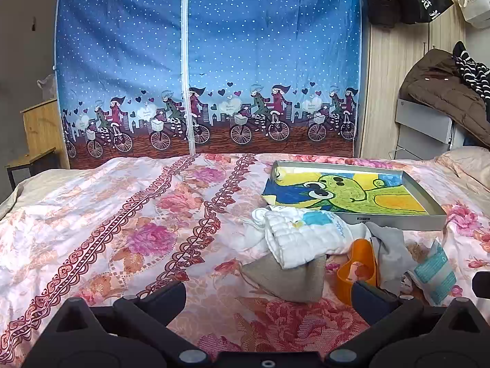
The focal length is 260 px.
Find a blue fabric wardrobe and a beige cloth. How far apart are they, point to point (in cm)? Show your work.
Blue fabric wardrobe: at (203, 69), depth ≈ 96.1 cm
Beige cloth: at (289, 275), depth ≈ 33.5 cm
Difference in the image plane ≈ 79.7 cm
Depth difference = 96.1 − 33.5 = 62.6 cm
Straight-line distance = √(difference in the image plane² + depth difference²) = √(79.7² + 62.6²) = 101.3 cm
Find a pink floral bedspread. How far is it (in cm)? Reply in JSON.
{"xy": [111, 224], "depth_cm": 42.8}
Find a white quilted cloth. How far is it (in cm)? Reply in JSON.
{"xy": [306, 241], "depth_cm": 34.2}
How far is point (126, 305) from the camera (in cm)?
8.4
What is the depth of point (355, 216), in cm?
43.0
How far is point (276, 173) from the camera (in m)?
0.64
